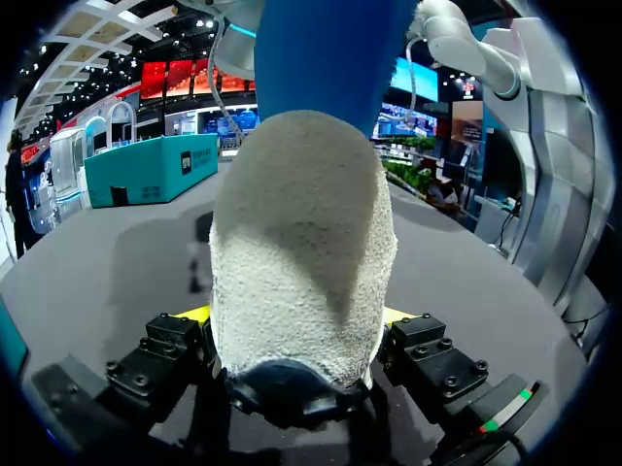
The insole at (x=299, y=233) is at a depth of 5.2 centimeters.
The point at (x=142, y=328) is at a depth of 10.8 centimeters.
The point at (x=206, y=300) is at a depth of 15.0 centimeters.
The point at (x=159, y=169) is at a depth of 32.9 centimeters.
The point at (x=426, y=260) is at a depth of 22.0 centimeters.
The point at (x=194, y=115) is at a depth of 442.3 centimeters.
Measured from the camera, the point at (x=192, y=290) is 15.8 centimeters away.
